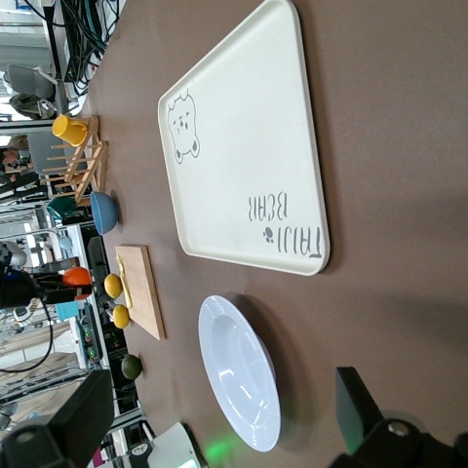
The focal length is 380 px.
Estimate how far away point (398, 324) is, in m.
0.309
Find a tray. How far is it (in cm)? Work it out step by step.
Pixel: (235, 119)
Opposite edges: (224, 39), (255, 265)
Span in pixels = sqrt((255 - 224)^2 + (265 - 39)^2) = 228 px
Physical span: about 26.8 cm
Distance from the camera = focal length * physical span / span in pixels = 380 * 26.8 / 228 = 44.7 cm
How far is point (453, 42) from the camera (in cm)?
23.0
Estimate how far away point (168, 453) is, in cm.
87.2
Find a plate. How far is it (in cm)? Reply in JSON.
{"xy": [238, 363], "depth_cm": 57.5}
